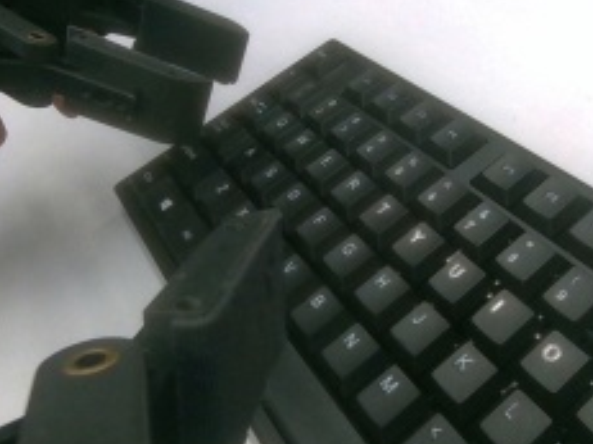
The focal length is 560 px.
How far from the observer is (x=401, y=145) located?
20.9 cm

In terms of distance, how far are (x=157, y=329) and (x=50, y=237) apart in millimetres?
234

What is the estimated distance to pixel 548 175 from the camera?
0.173 metres

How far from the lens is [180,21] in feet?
0.730

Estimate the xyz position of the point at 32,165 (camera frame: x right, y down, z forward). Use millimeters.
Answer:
(-142, -31, 333)

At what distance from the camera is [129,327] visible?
0.229m

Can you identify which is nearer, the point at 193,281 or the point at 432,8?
the point at 193,281

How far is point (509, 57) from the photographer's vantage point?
254 millimetres

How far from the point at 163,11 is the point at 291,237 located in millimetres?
100

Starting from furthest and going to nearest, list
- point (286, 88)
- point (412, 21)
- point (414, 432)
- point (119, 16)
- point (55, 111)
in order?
point (55, 111) → point (412, 21) → point (286, 88) → point (119, 16) → point (414, 432)

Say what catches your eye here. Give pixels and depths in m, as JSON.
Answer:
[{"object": "keyboard", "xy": [363, 222], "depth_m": 0.191}]

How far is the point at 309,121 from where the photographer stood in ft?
0.793

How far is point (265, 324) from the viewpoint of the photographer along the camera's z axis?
8.9cm

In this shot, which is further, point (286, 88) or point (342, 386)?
point (286, 88)

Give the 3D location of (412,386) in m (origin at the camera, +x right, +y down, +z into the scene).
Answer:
(0.031, 0.045, 0.148)

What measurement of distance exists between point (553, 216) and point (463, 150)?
4.6 centimetres

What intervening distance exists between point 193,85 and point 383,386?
10.5 cm

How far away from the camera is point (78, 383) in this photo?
66 millimetres
